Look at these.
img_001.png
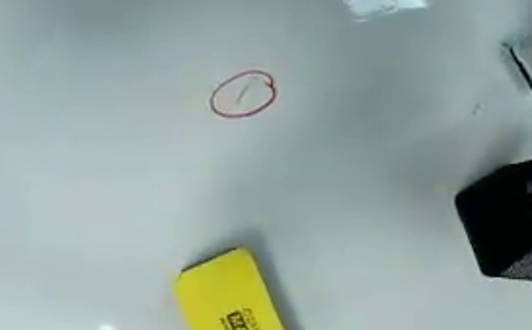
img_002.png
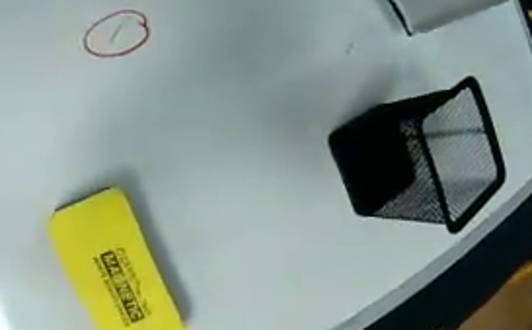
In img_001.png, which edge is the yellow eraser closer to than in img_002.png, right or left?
right
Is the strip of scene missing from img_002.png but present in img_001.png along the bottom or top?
top
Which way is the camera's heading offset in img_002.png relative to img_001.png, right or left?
right
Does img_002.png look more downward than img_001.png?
yes
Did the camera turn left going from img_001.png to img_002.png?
no
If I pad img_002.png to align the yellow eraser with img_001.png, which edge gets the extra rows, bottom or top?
top
